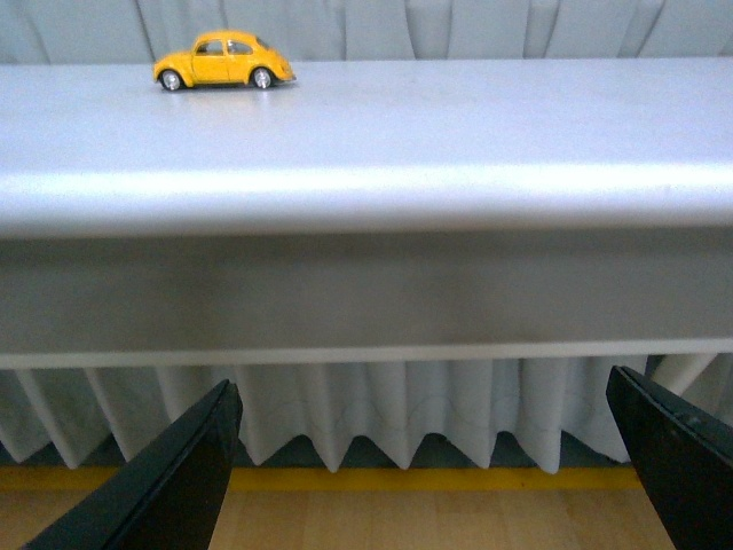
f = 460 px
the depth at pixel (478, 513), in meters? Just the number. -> 0.816
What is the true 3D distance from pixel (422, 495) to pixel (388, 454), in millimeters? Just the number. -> 97
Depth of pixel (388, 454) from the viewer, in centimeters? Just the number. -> 84.4
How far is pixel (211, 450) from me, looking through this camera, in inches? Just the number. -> 3.3
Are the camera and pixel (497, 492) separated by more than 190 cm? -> no
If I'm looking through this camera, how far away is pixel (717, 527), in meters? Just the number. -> 0.073
